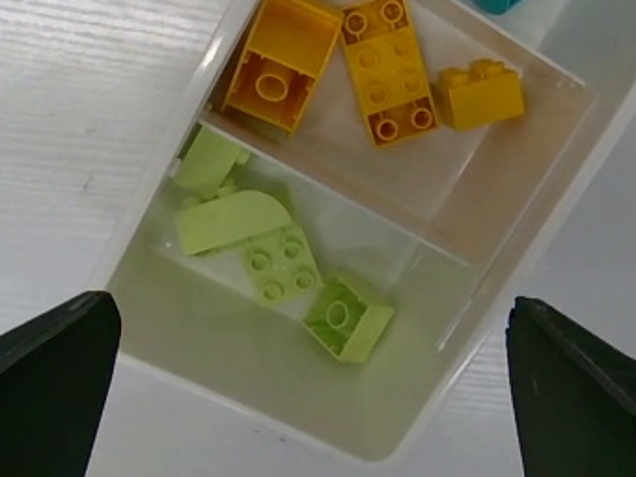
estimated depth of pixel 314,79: 29 centimetres
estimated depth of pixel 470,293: 30 centimetres
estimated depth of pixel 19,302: 36 centimetres
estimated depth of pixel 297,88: 30 centimetres
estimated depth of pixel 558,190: 27 centimetres
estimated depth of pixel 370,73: 32 centimetres
